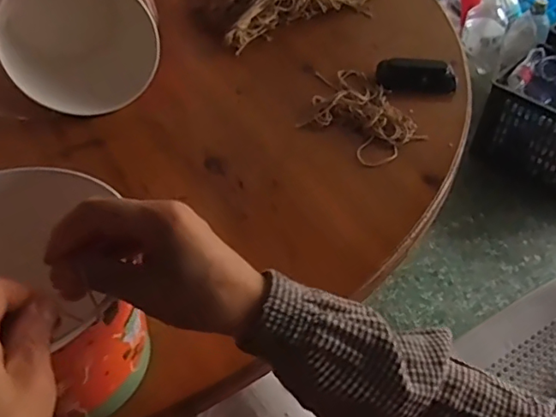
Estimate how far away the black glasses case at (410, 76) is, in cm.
72.8
